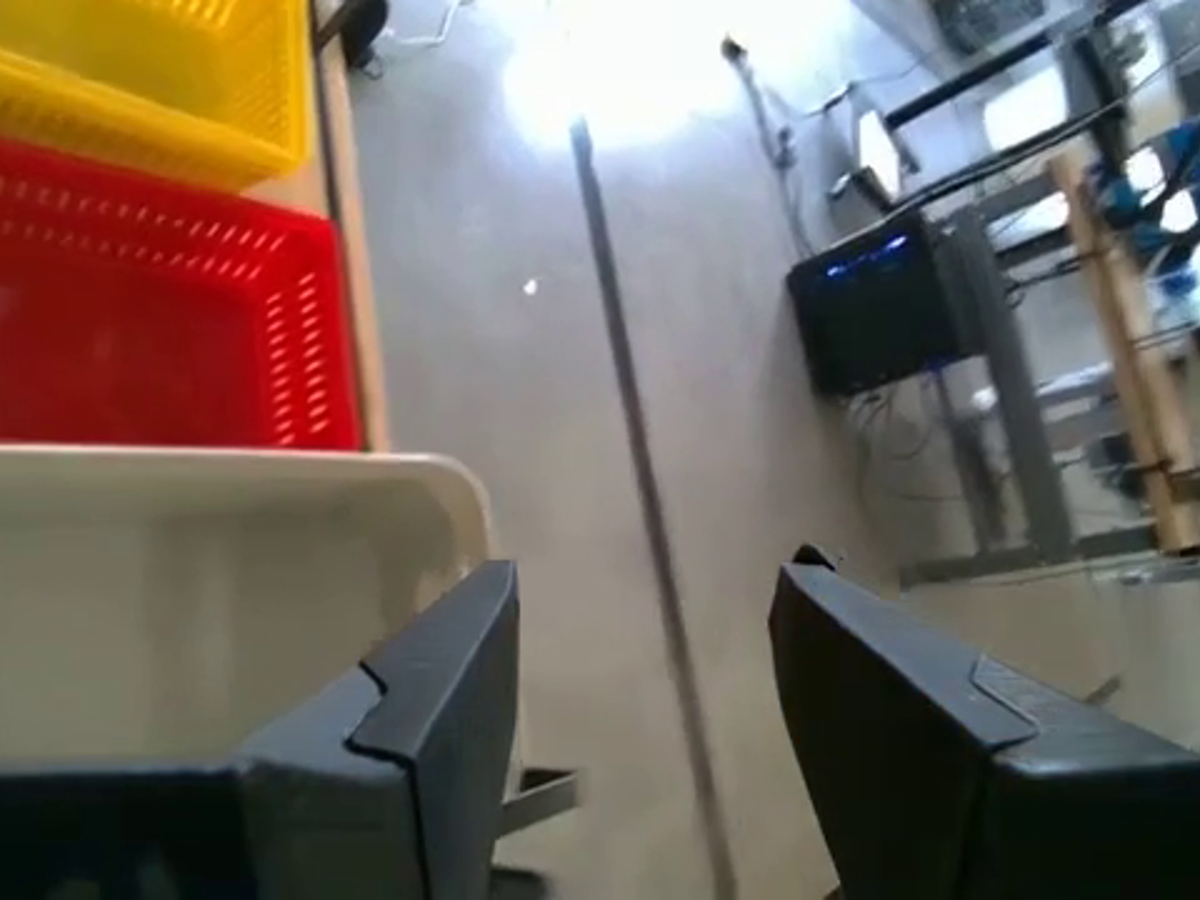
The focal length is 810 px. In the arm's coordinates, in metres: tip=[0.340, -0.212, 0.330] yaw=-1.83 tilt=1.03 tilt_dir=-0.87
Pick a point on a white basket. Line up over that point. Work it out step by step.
White basket: pixel (136, 591)
Going straight down, the gripper lands at: (51, 727)
Error right in the picture ≈ 0.018 m
Error up in the picture ≈ 0.054 m
Picture right, in the arm's axes = (cos(yaw), sin(yaw)) = (cos(-1.83), sin(-1.83)) = (-0.256, -0.967)
Picture up, in the arm's axes = (-sin(yaw), cos(yaw)) = (0.967, -0.256)
Move = error right · picture right + error up · picture up = 0.018 · (-0.256, -0.967) + 0.054 · (0.967, -0.256) = (0.048, -0.031) m
New position = tip + move = (0.340, -0.212) + (0.048, -0.031) = (0.388, -0.243) m
Length of the move = √(0.048² + (-0.031)²) = 0.057 m
Already lined up (within 0.02 m)? 0.057 ≥ 0.02, so no
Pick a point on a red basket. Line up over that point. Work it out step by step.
Red basket: pixel (128, 321)
Going straight down, the gripper lands at: (51, 727)
Error right in the picture ≈ -0.007 m, ignoring height (the point only appears right of the landing spot because of the viewpoint)
Error up in the picture ≈ 0.186 m
Picture right, in the arm's axes = (cos(yaw), sin(yaw)) = (cos(-1.83), sin(-1.83)) = (-0.256, -0.967)
Picture up, in the arm's axes = (-sin(yaw), cos(yaw)) = (0.967, -0.256)
Move = error right · picture right + error up · picture up = -0.007 · (-0.256, -0.967) + 0.186 · (0.967, -0.256) = (0.182, -0.041) m
New position = tip + move = (0.340, -0.212) + (0.182, -0.041) = (0.522, -0.253) m
Length of the move = √(0.182² + (-0.041)²) = 0.187 m
Already lined up (within 0.02 m)? 0.187 ≥ 0.02, so no
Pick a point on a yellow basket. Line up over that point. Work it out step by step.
Yellow basket: pixel (23, 78)
Going straight down, the gripper lands at: (51, 727)
Error right in the picture ≈ -0.079 m
Error up in the picture ≈ 0.236 m
Picture right, in the arm's axes = (cos(yaw), sin(yaw)) = (cos(-1.83), sin(-1.83)) = (-0.256, -0.967)
Picture up, in the arm's axes = (-sin(yaw), cos(yaw)) = (0.967, -0.256)
Move = error right · picture right + error up · picture up = -0.079 · (-0.256, -0.967) + 0.236 · (0.967, -0.256) = (0.248, 0.016) m
New position = tip + move = (0.340, -0.212) + (0.248, 0.016) = (0.588, -0.196) m
Length of the move = √(0.248² + 0.016²) = 0.249 m
Already lined up (within 0.02 m)? 0.249 ≥ 0.02, so no
